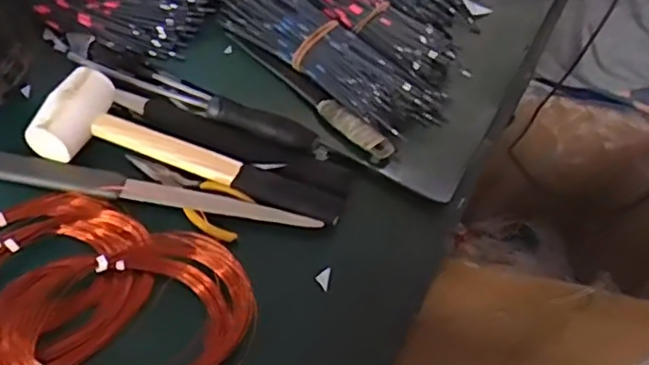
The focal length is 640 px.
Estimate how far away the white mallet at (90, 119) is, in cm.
52.2
